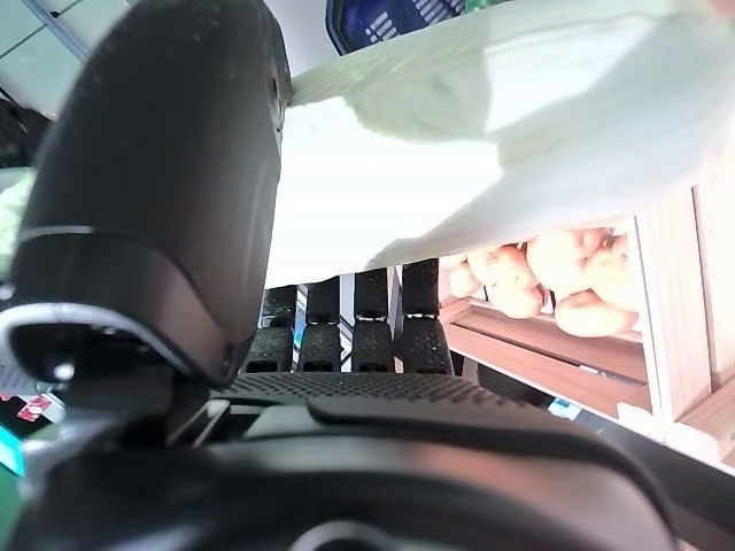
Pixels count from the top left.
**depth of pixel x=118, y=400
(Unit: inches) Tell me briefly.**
Pixel x=118, y=400 lies at roughly 1.8 in from the camera.

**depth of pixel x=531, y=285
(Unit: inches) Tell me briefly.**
Pixel x=531, y=285 lies at roughly 19.9 in from the camera.

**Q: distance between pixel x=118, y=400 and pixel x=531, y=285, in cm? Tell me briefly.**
Pixel x=118, y=400 and pixel x=531, y=285 sit about 55.5 cm from each other.

